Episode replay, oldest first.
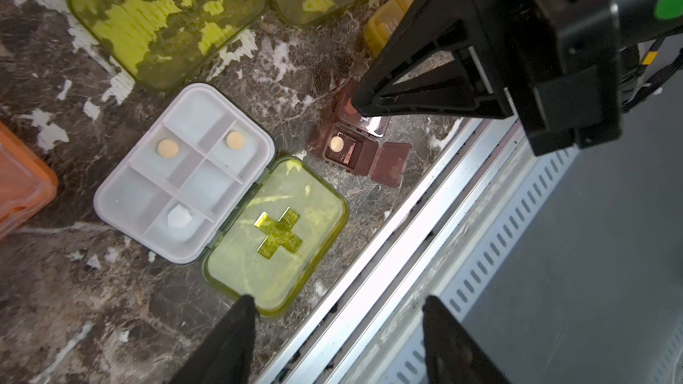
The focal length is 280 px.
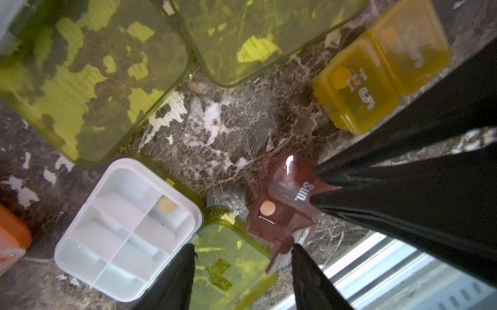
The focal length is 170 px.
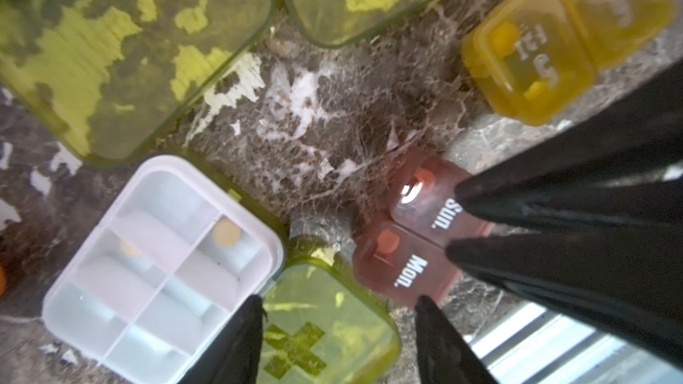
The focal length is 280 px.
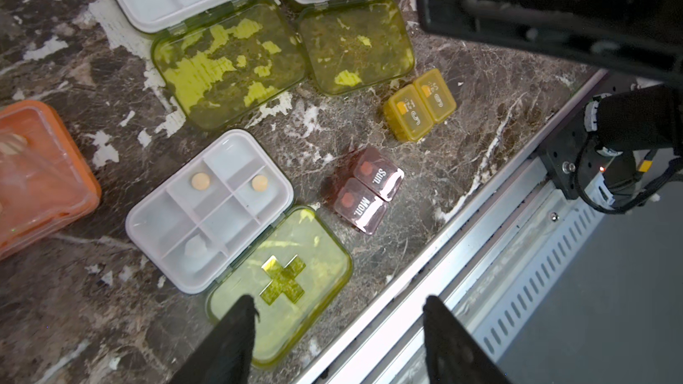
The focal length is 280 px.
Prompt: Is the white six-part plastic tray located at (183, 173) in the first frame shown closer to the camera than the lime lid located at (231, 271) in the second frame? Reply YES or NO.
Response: NO

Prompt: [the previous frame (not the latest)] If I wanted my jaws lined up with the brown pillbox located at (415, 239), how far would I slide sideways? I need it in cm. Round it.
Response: Right 3 cm

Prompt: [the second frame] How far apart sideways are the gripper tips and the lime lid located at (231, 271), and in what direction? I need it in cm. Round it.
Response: Left 1 cm

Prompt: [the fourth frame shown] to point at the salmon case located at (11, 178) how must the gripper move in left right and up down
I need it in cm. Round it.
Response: Left 18 cm, up 0 cm

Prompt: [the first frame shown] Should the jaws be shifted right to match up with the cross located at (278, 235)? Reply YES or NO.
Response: NO

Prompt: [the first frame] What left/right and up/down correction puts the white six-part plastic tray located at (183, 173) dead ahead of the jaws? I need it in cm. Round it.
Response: Left 9 cm, up 0 cm

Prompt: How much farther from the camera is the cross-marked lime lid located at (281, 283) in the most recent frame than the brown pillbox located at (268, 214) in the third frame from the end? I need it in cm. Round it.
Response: 10 cm

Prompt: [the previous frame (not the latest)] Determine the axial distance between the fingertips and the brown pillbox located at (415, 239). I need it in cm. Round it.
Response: 2 cm

